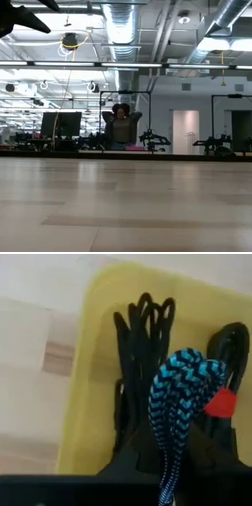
Q1. What's the distance from my viewpoint to the yellow tray at pixel (x=87, y=366)?
A1. around 186 millimeters

Q2. What's the distance from my viewpoint to the spot at pixel (x=93, y=455)?
A2. around 200 millimeters

Q3. What's the distance from my viewpoint to the spot at pixel (x=155, y=472)?
A3. around 60 millimeters

Q4. What's the distance from my viewpoint to the spot at pixel (x=9, y=348)?
A4. around 177 millimeters

Q5. What's the distance from my viewpoint to the spot at pixel (x=97, y=361)?
A5. around 187 millimeters

